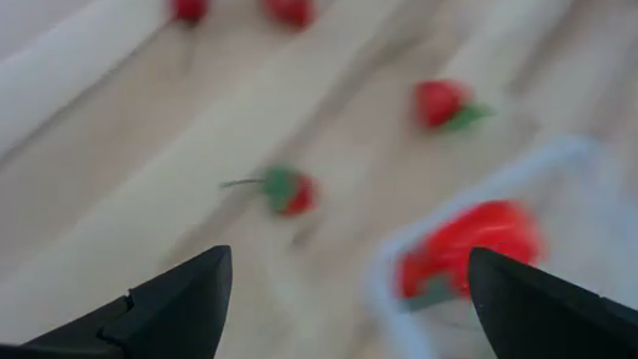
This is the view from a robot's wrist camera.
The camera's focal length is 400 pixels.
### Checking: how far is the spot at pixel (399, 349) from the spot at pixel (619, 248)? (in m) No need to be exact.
0.22 meters

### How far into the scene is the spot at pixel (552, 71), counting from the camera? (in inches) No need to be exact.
13 inches

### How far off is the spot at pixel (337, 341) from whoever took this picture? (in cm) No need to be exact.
23 centimeters

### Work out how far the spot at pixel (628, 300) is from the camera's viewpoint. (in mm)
311 millimeters

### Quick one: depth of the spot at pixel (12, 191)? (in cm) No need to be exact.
19 centimeters

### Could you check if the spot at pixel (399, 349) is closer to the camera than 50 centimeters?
yes

